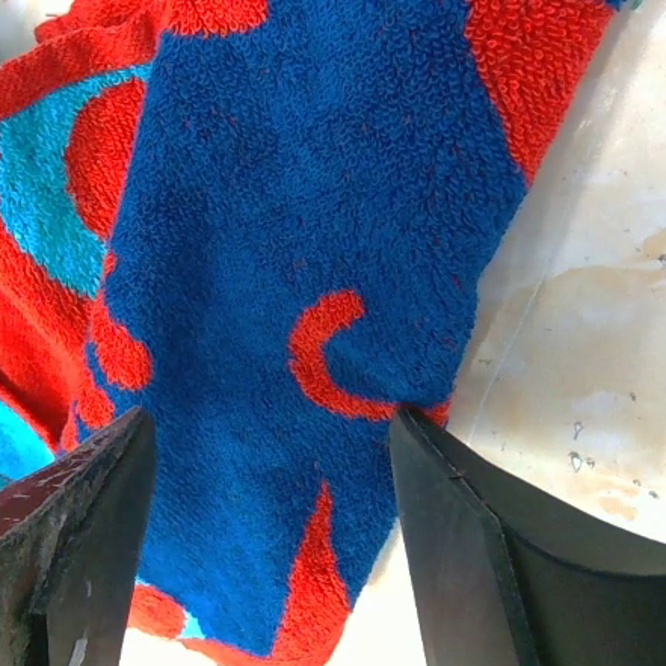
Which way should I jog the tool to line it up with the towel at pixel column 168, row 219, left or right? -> Left
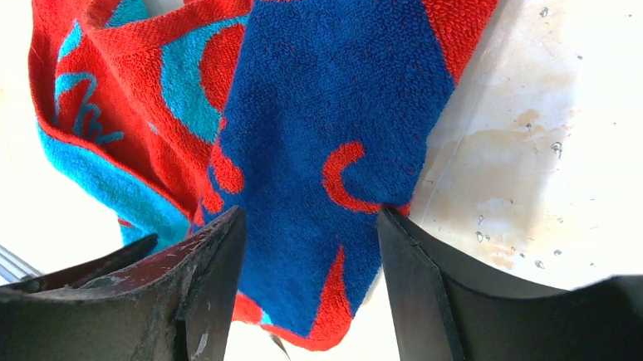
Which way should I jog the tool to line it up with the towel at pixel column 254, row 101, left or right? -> Left
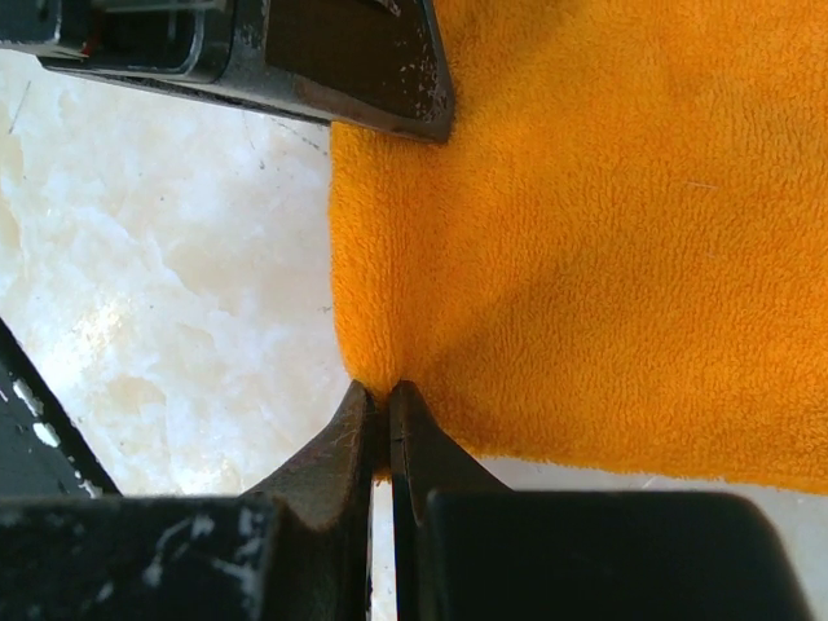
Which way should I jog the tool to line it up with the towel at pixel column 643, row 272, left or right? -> Right
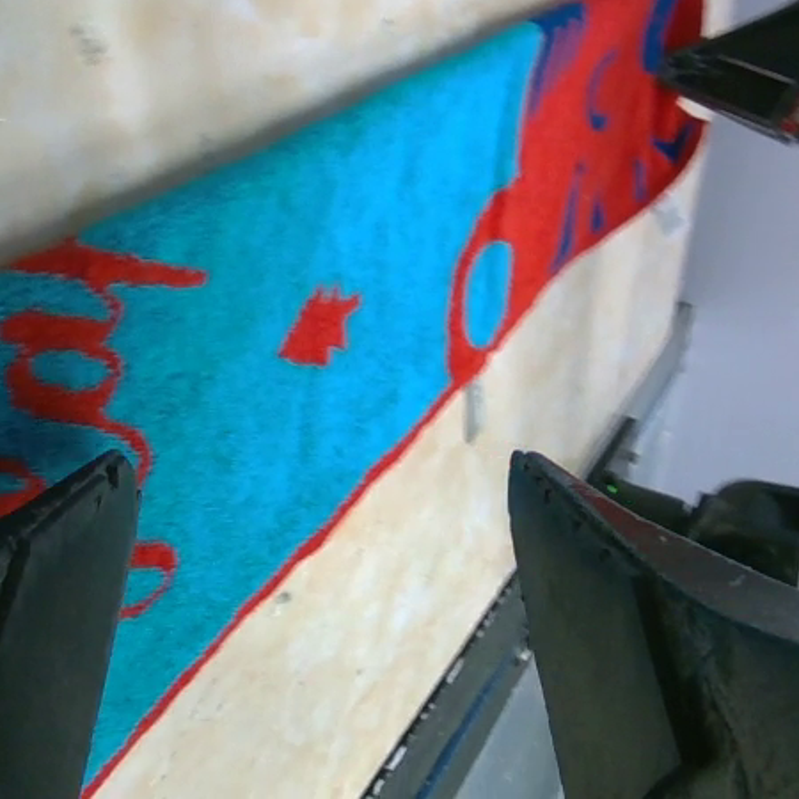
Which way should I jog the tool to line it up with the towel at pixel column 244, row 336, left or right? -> Left
